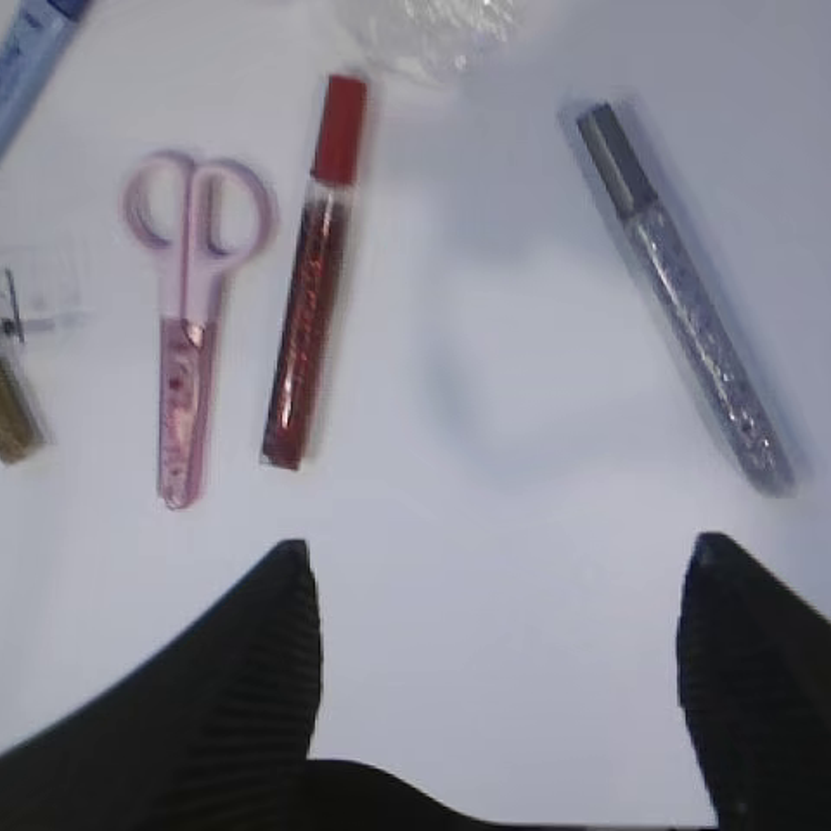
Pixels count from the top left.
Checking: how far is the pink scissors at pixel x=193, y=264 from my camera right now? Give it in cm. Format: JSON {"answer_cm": 29.3}
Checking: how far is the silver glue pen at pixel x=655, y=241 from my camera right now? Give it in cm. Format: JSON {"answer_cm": 25.7}
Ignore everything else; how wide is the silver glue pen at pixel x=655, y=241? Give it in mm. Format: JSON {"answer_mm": 13}
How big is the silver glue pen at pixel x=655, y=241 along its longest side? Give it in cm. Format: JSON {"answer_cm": 13.1}
